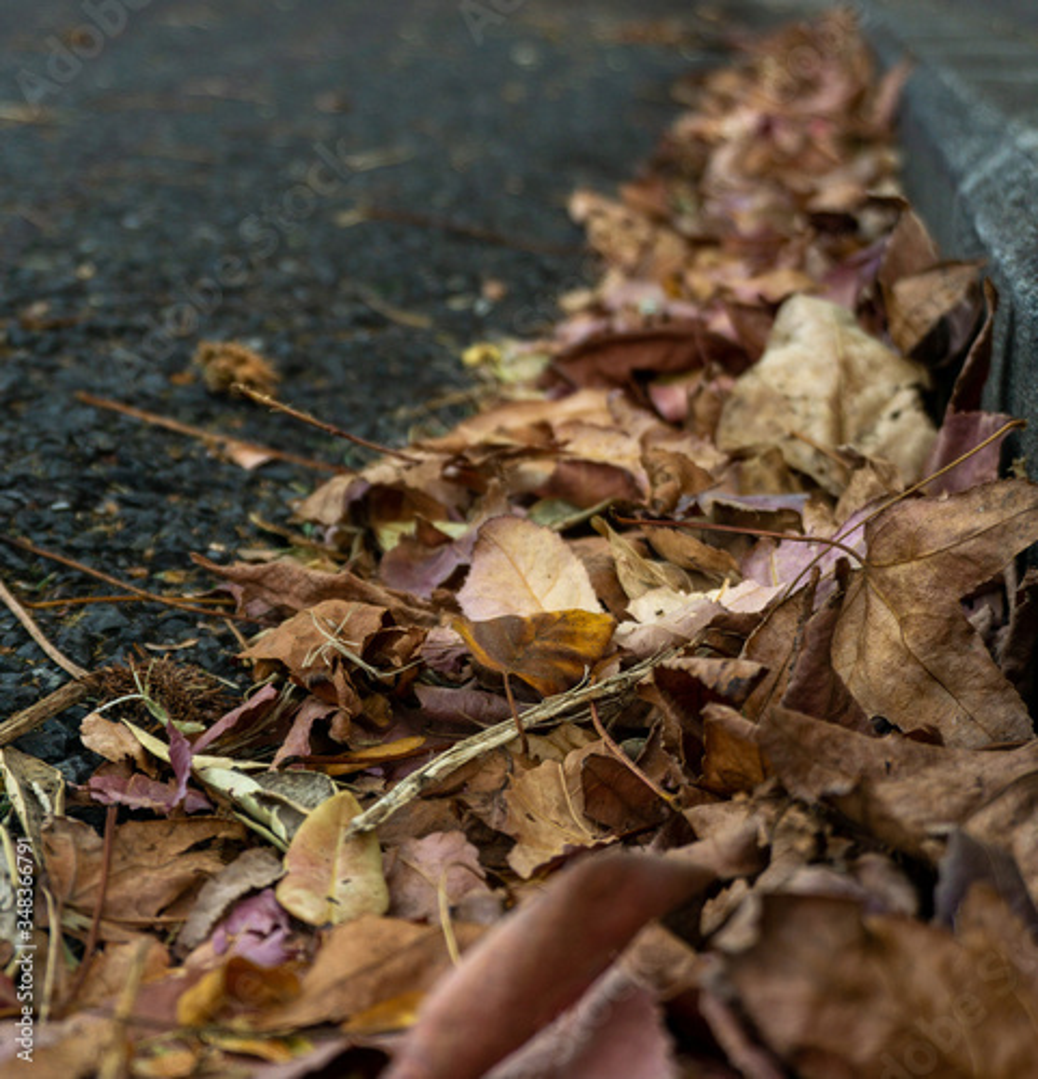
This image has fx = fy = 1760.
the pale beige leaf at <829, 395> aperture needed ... 8.5 centimeters
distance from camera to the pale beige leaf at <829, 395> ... 76.4 centimeters
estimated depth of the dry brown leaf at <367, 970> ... 49.9 centimeters
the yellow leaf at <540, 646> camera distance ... 59.9 centimeters
